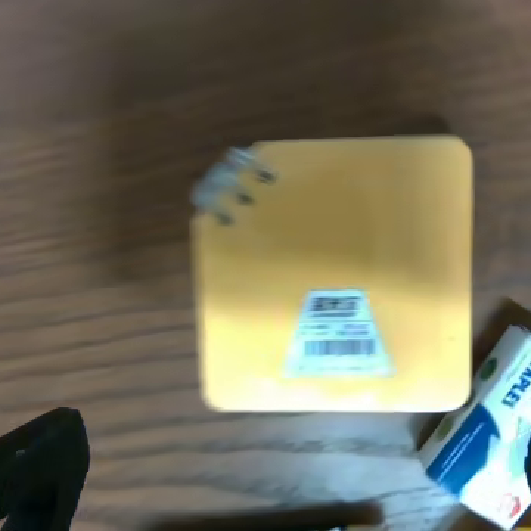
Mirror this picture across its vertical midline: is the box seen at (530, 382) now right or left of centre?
left

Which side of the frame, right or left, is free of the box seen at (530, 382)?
left

